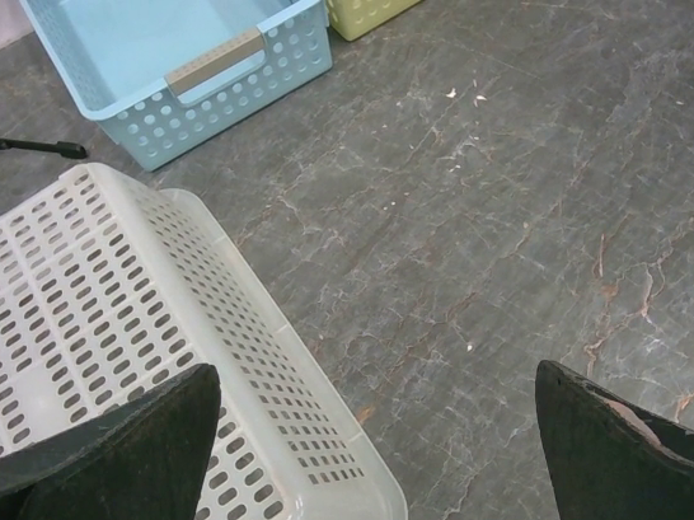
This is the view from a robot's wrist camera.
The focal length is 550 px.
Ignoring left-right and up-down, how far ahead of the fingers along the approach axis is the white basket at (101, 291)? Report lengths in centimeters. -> approx. 12.9 cm
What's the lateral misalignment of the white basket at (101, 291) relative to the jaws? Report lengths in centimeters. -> 15.9 cm left
